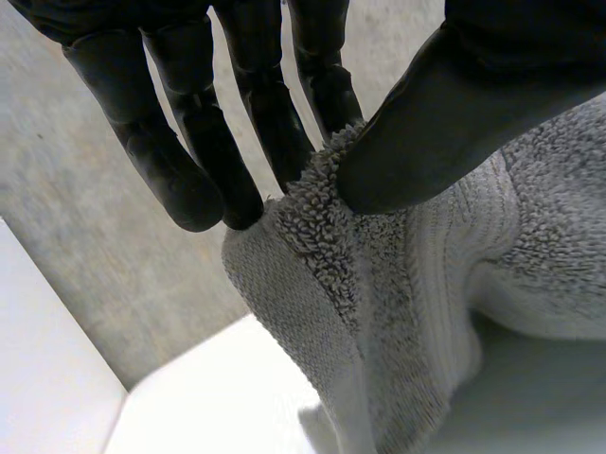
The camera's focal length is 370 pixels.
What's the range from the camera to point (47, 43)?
0.613 m
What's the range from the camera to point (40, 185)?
0.638 m
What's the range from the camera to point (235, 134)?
0.707 m
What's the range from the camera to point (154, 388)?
0.642 m
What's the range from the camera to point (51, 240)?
0.652 m
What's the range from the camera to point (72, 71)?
0.624 m
